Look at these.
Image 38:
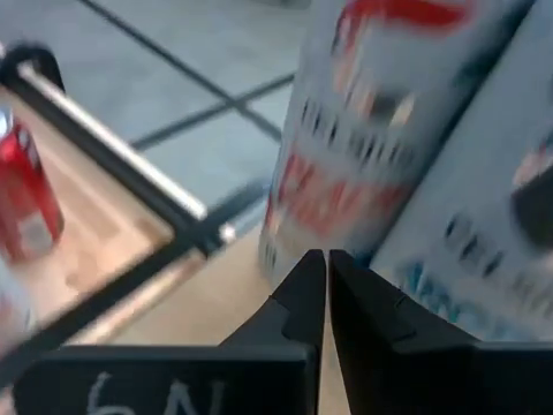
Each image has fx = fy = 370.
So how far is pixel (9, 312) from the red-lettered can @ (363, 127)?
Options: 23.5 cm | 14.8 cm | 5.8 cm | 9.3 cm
23.5 cm
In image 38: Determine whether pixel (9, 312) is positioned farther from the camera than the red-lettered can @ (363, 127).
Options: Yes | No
Yes
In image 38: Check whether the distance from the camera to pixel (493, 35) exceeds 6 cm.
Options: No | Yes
Yes
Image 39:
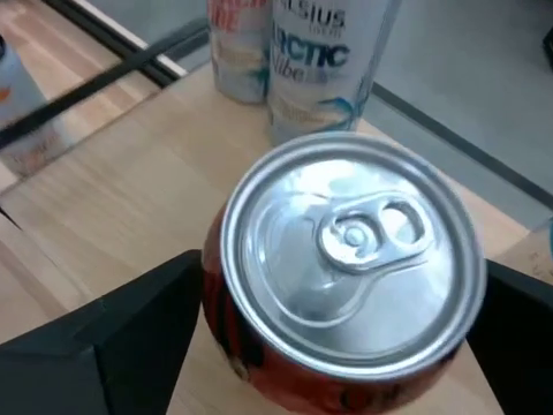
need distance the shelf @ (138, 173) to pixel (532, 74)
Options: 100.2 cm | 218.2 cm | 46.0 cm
218.2 cm
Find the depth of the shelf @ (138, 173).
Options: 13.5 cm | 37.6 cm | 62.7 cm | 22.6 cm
22.6 cm
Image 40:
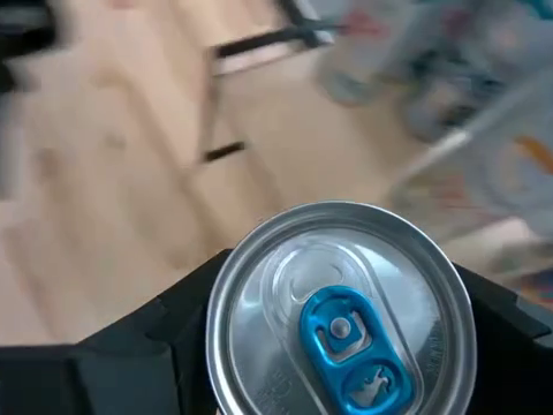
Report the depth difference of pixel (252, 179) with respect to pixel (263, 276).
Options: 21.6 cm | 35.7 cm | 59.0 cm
35.7 cm
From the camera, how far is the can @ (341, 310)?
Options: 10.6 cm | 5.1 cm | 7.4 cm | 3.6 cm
7.4 cm
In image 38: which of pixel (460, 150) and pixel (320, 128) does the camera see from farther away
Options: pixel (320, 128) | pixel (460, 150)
pixel (320, 128)
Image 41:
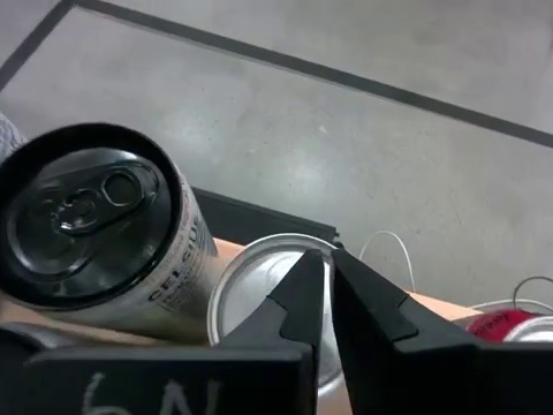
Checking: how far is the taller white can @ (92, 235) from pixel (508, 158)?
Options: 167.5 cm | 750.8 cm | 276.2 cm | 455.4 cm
167.5 cm
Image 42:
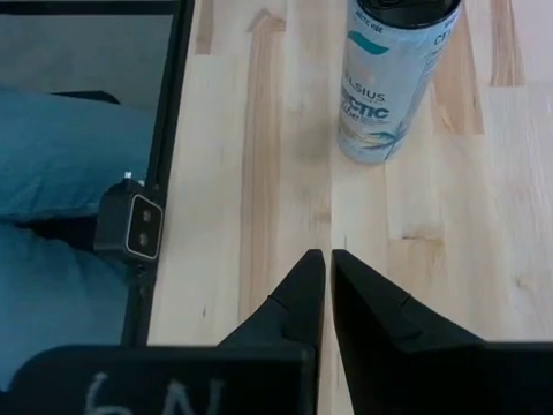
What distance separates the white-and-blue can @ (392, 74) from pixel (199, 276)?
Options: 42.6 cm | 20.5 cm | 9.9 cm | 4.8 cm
20.5 cm
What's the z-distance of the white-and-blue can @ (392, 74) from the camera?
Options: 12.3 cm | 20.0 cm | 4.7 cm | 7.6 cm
20.0 cm
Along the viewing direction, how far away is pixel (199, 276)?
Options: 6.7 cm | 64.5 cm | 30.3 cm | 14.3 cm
30.3 cm
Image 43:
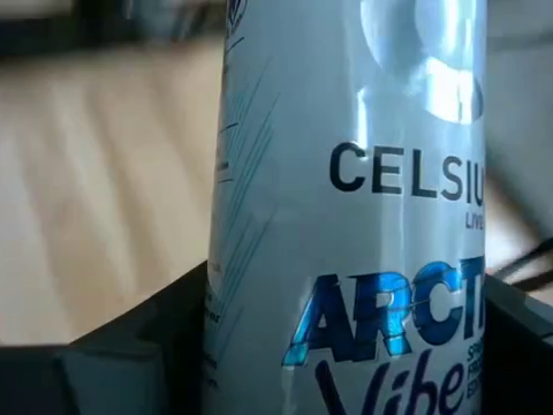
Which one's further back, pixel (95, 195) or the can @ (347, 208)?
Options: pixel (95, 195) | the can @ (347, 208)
pixel (95, 195)
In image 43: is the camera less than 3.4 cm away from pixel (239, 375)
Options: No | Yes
No
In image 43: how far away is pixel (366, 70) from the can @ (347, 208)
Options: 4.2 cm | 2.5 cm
2.5 cm
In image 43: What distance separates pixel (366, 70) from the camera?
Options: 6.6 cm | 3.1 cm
6.6 cm
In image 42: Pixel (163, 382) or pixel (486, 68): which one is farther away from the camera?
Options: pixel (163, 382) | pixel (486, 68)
pixel (486, 68)
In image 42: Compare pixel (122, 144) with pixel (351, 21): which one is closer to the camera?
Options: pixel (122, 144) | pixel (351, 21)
pixel (351, 21)
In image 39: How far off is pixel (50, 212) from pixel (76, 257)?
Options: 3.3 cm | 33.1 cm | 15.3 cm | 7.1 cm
3.3 cm
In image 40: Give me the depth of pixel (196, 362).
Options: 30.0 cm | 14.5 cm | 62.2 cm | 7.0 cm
7.0 cm
